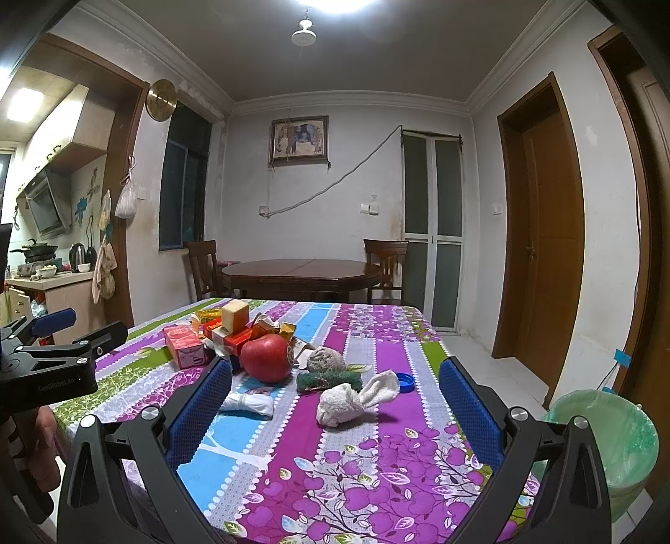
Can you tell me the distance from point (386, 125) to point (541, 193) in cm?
163.0

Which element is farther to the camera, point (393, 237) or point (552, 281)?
point (393, 237)

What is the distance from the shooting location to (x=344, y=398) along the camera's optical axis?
258 mm

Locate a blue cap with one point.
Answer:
(405,382)

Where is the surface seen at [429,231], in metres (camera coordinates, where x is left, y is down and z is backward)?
(-0.946, -0.541, -2.430)

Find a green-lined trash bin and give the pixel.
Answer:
[607, 444]

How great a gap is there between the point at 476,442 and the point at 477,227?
8.958 feet

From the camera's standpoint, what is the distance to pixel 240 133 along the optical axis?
91.21 inches

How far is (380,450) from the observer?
8.32 inches

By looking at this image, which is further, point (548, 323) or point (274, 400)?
point (548, 323)

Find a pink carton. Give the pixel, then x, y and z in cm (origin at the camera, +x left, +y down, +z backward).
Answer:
(184,345), at (24.8, 10.1, -36.6)

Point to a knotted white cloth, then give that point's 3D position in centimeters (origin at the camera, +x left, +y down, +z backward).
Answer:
[354, 398], at (-2.1, 12.4, -26.2)

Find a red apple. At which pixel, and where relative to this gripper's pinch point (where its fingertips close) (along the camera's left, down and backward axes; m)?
[267,358], offset (0.092, 0.063, -0.201)

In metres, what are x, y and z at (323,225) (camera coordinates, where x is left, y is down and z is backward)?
(0.113, -0.570, -2.431)

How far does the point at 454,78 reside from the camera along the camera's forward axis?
1.64m

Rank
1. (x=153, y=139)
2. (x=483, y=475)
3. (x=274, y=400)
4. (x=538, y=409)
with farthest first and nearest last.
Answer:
1. (x=153, y=139)
2. (x=538, y=409)
3. (x=274, y=400)
4. (x=483, y=475)

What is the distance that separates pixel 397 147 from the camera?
226.3 cm

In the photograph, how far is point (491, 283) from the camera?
80.75 inches

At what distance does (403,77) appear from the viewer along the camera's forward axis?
5.876 feet

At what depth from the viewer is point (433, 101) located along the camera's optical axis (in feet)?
6.95

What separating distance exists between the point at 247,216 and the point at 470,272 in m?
2.36

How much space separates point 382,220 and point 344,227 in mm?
374

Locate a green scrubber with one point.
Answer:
[329, 381]
